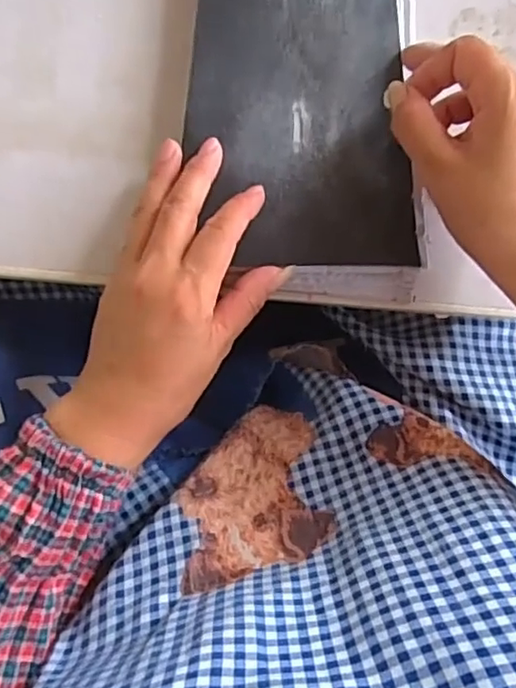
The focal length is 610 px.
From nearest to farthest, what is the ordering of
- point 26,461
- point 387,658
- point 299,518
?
point 387,658, point 26,461, point 299,518

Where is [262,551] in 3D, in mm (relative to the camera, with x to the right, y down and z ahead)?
(3, 113, 333)

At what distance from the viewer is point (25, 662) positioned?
0.999ft

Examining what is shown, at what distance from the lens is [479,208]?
29.2 centimetres

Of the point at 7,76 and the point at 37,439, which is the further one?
the point at 7,76

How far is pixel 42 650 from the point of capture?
12.08 inches

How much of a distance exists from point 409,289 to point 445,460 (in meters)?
0.10

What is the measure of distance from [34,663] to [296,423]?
19.2 cm

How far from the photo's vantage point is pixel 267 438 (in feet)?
1.26

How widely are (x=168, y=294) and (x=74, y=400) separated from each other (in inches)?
2.97

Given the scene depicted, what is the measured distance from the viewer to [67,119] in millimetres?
374

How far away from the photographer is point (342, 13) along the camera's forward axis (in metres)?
0.35

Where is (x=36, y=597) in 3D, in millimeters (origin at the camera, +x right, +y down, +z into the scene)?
(-109, 126, 310)

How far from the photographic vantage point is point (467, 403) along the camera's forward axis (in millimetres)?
382

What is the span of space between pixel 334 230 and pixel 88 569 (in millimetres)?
236

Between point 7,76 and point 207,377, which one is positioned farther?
point 7,76

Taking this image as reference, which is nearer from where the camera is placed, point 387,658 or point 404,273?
point 387,658

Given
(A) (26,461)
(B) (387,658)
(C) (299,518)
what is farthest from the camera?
(C) (299,518)

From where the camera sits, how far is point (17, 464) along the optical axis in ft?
1.04

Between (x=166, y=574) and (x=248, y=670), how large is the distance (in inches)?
3.85

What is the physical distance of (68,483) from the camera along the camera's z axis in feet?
1.00

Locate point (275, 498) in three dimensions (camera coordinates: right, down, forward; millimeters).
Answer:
(11, 91, 359)

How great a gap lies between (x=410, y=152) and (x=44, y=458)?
0.24 metres
